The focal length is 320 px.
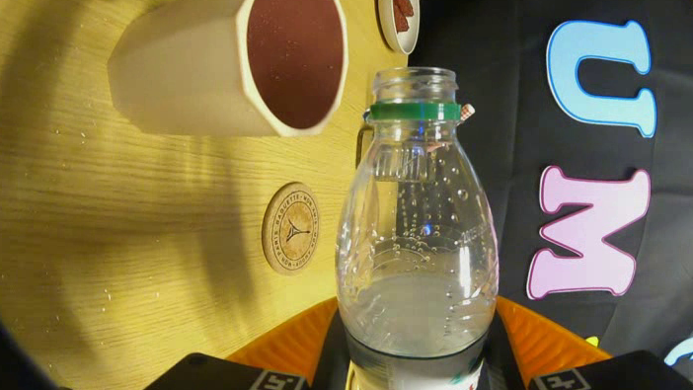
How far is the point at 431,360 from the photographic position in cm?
9.8

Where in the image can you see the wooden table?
(77, 229)

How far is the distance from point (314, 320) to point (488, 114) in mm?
650

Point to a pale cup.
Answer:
(231, 57)

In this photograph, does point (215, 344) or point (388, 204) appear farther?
point (215, 344)

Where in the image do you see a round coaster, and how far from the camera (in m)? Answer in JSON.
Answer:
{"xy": [291, 227], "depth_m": 0.305}

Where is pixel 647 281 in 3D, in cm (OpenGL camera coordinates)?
(69.9, -27.9, -50.5)

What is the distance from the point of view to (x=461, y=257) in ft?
0.308

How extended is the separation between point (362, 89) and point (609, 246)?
65.2 centimetres

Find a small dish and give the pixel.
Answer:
[399,7]

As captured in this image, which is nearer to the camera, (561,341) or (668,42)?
(561,341)

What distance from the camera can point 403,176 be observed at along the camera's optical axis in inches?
3.78

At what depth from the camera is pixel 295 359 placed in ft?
0.318

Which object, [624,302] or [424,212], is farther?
[624,302]

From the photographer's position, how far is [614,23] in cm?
47.3

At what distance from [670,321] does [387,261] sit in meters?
0.988

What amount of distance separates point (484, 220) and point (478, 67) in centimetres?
67.6

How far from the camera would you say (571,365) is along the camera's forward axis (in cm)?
6.9

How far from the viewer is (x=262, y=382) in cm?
7.6

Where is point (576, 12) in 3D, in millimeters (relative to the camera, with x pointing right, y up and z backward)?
(531, 508, -512)

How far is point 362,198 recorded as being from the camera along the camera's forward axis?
10.2 centimetres
